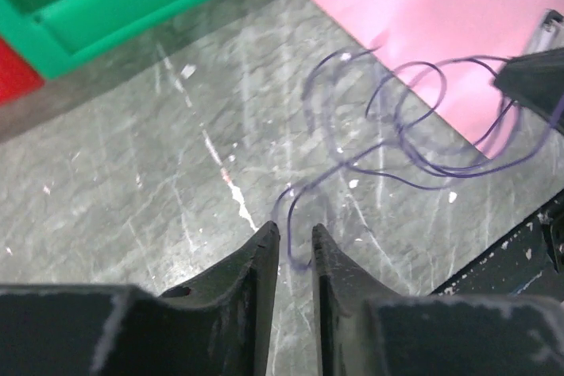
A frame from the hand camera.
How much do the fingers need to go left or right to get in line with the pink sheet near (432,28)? Right by 4.1 inches.
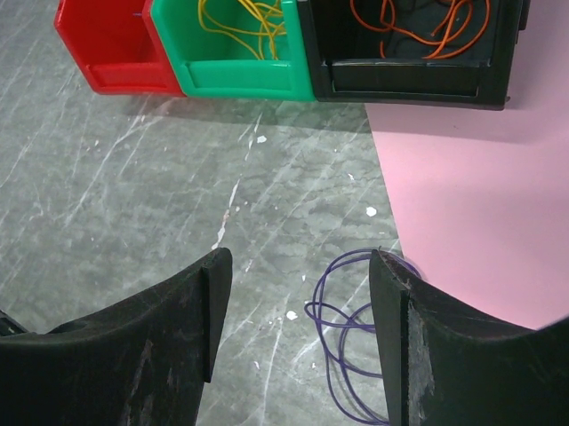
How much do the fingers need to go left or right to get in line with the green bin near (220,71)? Left by 2.6 inches.
